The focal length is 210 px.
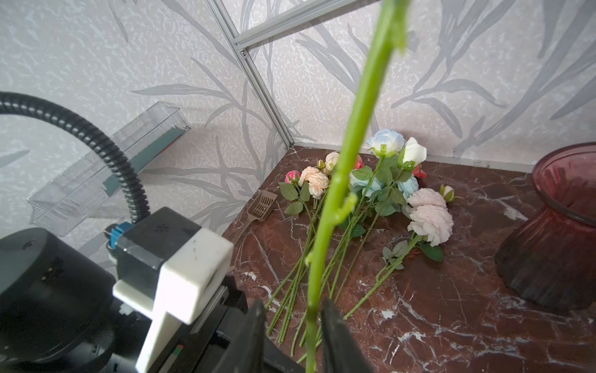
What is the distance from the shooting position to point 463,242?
0.402 m

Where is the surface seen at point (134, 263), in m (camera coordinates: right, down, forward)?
(-0.067, 0.030, 0.090)

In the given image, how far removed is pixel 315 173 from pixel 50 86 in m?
0.644

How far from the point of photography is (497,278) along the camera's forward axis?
34.9cm

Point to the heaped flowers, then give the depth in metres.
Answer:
[371, 193], 0.478 metres

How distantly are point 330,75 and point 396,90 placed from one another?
0.598 feet

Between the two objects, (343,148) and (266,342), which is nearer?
(343,148)

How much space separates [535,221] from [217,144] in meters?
0.753

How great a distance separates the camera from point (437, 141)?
0.539 m

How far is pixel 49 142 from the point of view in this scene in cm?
46.8

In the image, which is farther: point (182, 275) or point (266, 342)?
point (266, 342)

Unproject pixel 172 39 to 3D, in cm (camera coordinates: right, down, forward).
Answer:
(-32.5, -38.7, 58.3)

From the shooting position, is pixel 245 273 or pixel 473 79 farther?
pixel 245 273

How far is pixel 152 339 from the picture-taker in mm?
111

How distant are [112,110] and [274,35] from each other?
0.467m

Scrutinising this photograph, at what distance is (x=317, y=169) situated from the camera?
651 millimetres

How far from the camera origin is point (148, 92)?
1.873 ft

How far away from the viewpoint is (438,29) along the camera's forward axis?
38.7cm
